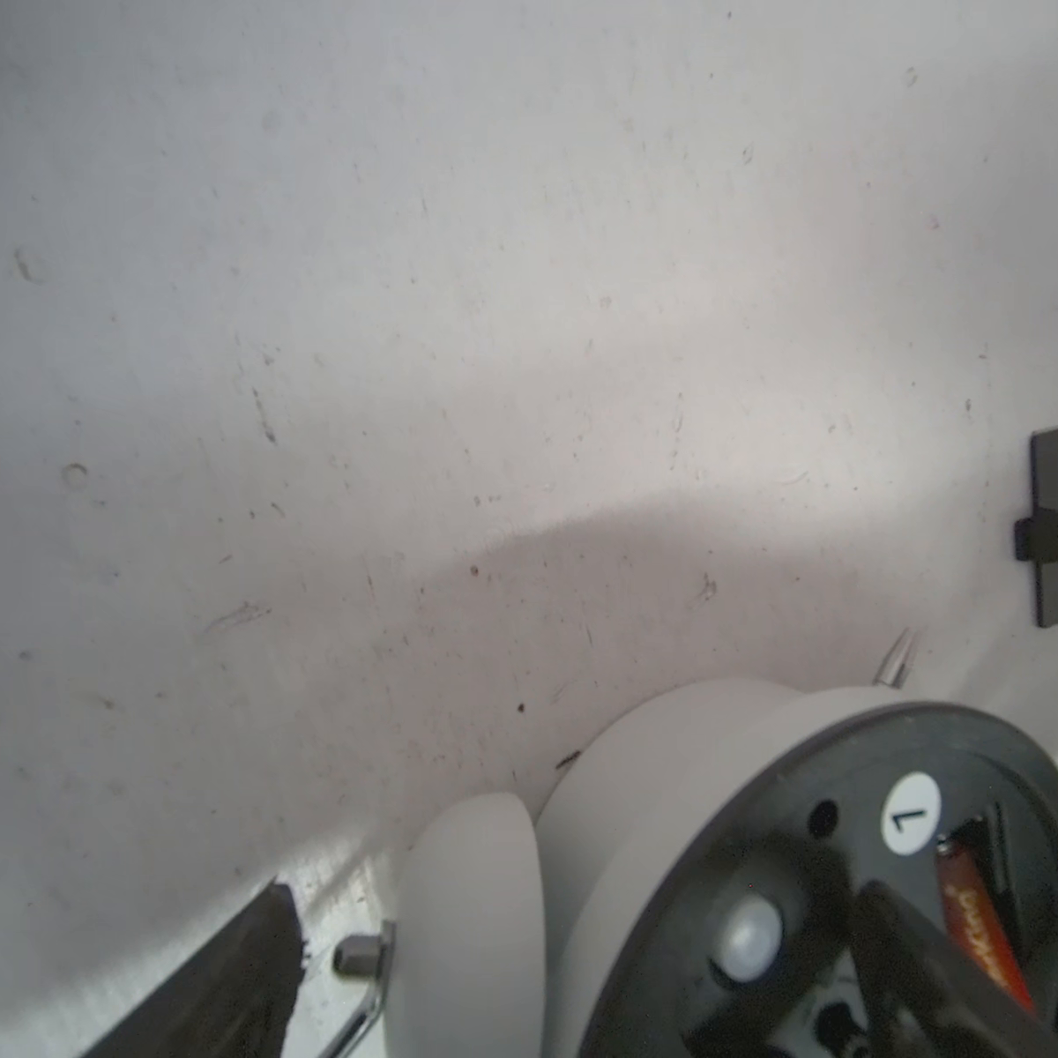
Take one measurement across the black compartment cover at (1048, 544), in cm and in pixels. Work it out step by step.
Physical span: about 5.8 cm
Edge pixels: (1045, 430), (1051, 627)
Apparent span = sqrt((1051 - 1045)^2 + (627 - 430)^2) = 197 px
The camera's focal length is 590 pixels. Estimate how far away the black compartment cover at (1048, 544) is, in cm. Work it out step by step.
Depth = focal length * physical span / apparent span = 590 * 5.8 / 197 = 17.4 cm
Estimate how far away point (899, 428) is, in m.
0.17
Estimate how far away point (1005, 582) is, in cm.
18.5
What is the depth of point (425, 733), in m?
0.12
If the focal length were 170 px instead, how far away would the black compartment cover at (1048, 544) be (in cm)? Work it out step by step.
Depth = focal length * physical span / apparent span = 170 * 5.8 / 197 = 5.0 cm
